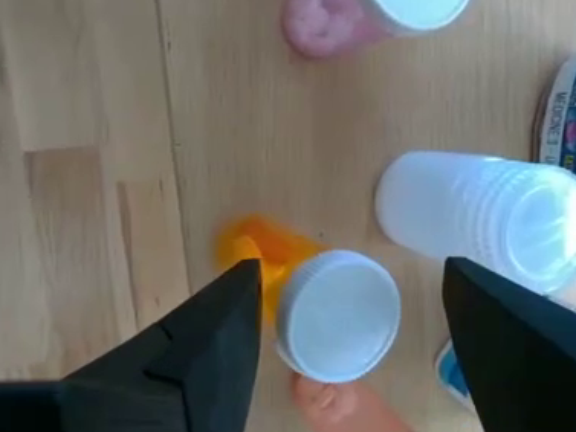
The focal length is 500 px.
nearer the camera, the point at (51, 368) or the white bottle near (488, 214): white bottle near (488, 214)
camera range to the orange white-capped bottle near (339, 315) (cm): 10.4
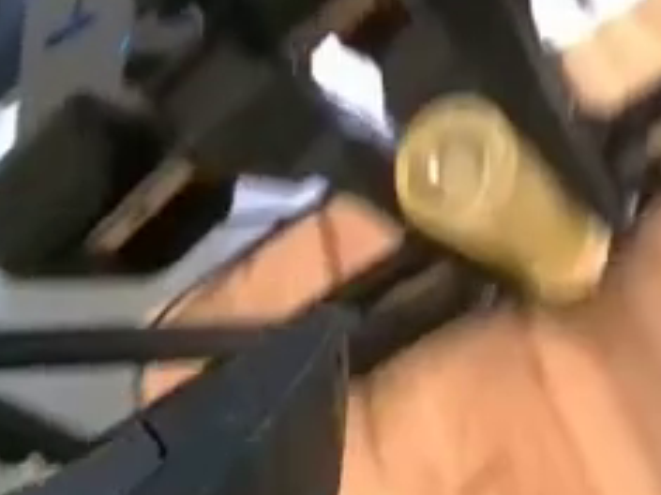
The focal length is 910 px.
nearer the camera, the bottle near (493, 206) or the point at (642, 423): bottle near (493, 206)
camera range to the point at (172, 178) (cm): 21.5
